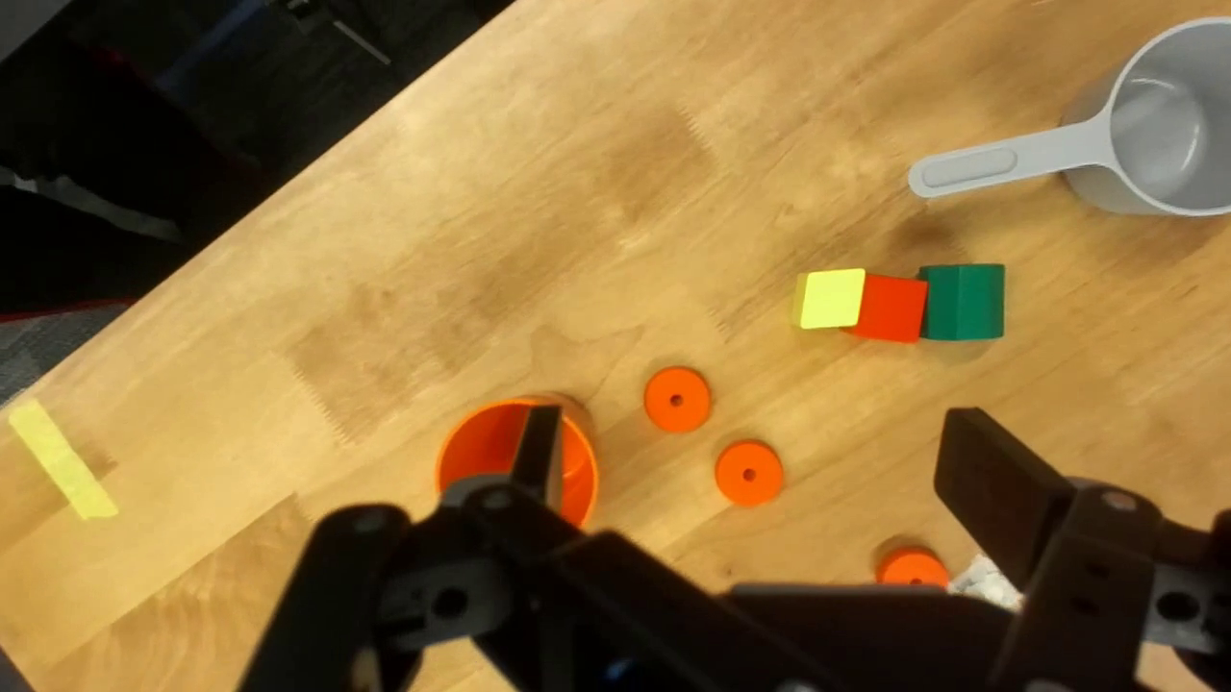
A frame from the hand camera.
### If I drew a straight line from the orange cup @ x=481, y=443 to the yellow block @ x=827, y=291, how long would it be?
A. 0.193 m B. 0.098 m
A. 0.193 m

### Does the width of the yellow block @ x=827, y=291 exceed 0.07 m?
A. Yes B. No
B. No

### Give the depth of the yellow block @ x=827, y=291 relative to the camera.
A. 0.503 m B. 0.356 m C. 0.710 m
B. 0.356 m

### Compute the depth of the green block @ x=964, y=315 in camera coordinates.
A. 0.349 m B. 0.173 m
A. 0.349 m

